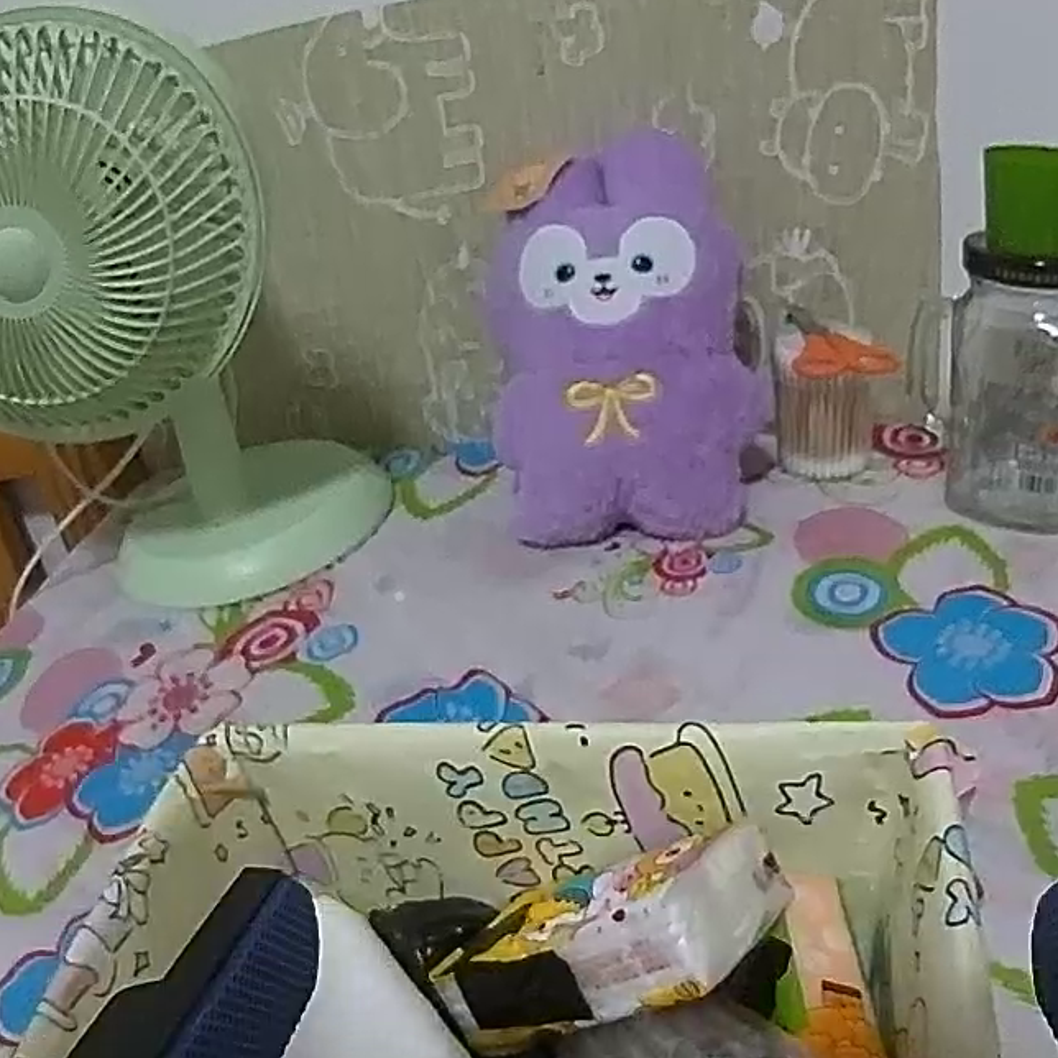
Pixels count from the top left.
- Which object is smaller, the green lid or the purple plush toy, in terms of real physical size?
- The green lid.
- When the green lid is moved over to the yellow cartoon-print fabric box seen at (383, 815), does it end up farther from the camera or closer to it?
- Closer.
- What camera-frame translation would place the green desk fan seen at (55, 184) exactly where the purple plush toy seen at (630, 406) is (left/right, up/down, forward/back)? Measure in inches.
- Right by 9.4 in / down by 3.2 in / forward by 5.6 in.
